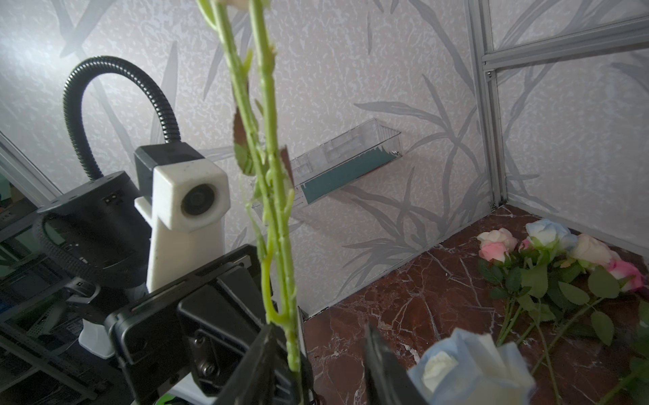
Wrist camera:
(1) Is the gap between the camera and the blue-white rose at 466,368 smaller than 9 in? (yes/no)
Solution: yes
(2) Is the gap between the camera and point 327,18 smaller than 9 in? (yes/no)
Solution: no
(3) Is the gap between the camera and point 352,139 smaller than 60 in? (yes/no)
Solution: yes
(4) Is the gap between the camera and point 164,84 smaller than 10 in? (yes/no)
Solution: no
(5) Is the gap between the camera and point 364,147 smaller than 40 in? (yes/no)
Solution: yes
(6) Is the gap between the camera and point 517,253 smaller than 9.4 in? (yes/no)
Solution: no
